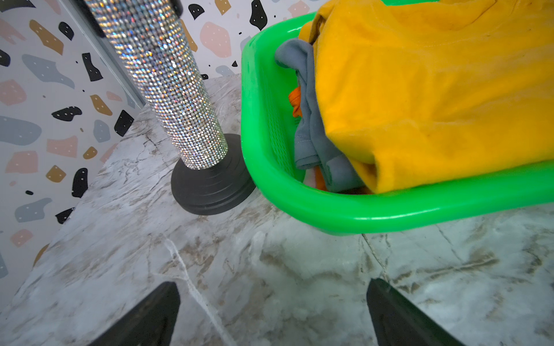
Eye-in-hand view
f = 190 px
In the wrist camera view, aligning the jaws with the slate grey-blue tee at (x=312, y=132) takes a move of 3.4cm to the right and 4.4cm up.
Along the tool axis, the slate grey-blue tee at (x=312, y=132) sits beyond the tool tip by 11.0cm.
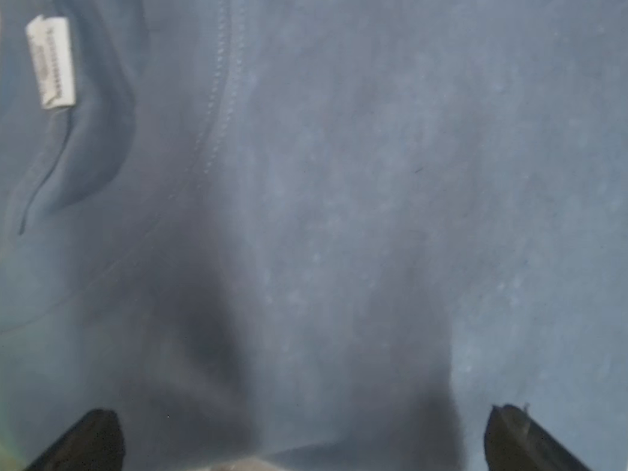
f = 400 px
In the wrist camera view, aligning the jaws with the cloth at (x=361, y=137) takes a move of 1.5cm to the right and 5.1cm up.
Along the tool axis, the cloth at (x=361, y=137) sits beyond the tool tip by 4.4cm.
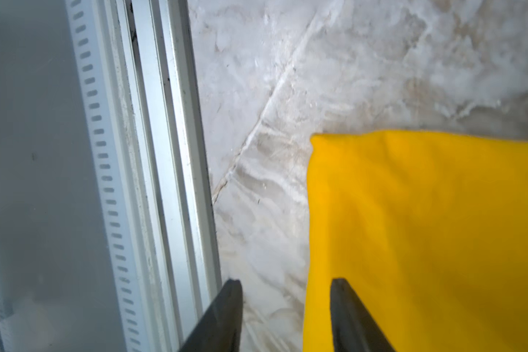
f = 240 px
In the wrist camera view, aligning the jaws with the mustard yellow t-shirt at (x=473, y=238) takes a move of 8.7cm to the right and 0.2cm up.
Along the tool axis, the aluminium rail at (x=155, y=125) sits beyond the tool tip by 13.0cm.
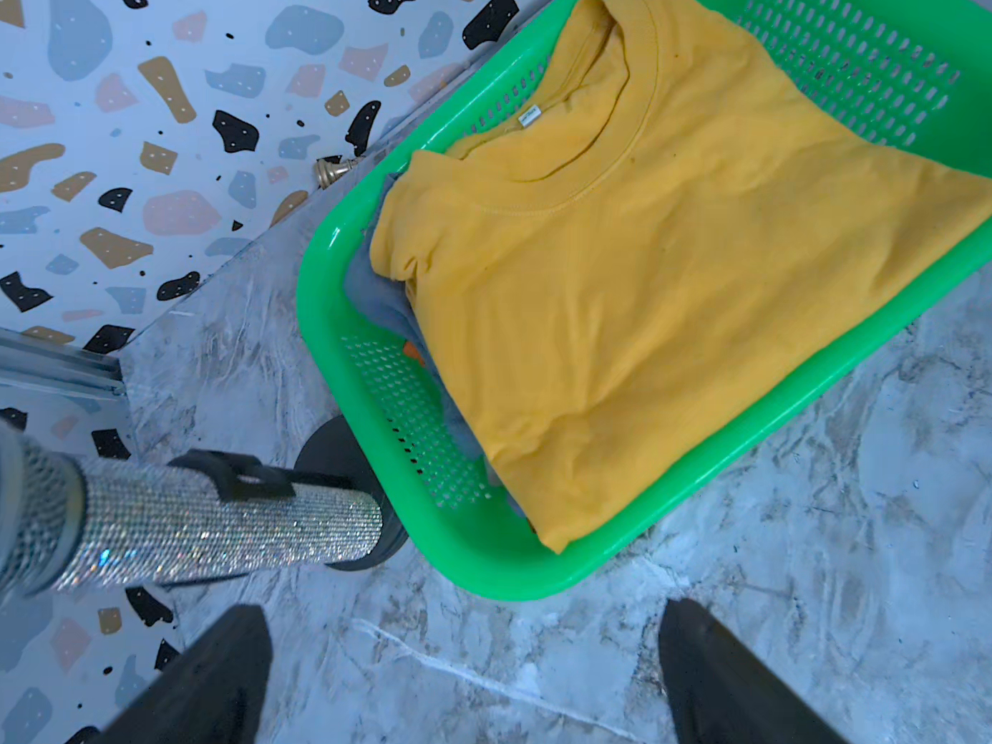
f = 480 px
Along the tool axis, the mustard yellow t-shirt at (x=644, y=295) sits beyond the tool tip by 18.2cm.
